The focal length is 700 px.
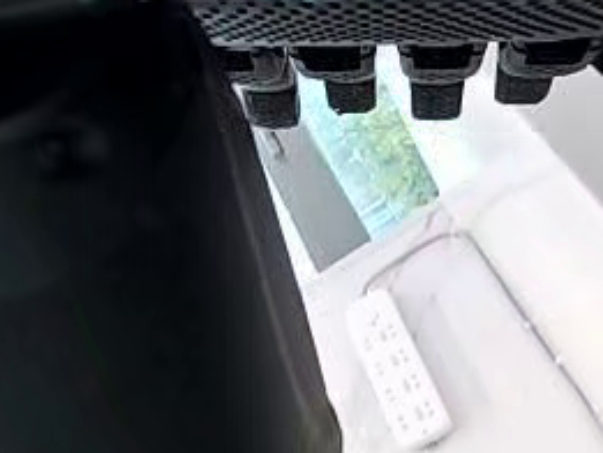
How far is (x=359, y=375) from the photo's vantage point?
2.897 feet

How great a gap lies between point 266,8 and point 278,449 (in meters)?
0.051

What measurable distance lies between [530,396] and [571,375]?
54 millimetres

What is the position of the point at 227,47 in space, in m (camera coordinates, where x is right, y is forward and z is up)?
(-0.010, 0.103, 0.026)

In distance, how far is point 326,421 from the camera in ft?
0.231

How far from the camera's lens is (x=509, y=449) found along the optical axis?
74.6 cm

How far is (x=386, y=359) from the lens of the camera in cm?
85.3

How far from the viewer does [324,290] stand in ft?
3.226

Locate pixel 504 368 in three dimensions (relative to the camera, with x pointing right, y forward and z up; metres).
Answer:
(0.239, 0.797, -0.167)

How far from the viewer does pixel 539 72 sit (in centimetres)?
12.3

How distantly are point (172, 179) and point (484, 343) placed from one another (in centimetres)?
82.2

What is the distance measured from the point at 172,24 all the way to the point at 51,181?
0.053ft

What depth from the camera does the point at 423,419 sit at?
0.792m

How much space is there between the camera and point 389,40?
0.102 meters

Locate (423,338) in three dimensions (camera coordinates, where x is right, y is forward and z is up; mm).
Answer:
(155, 868, -142)

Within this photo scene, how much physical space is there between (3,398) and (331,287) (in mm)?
933

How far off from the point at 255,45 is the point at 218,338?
60 millimetres

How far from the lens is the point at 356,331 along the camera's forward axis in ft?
2.939
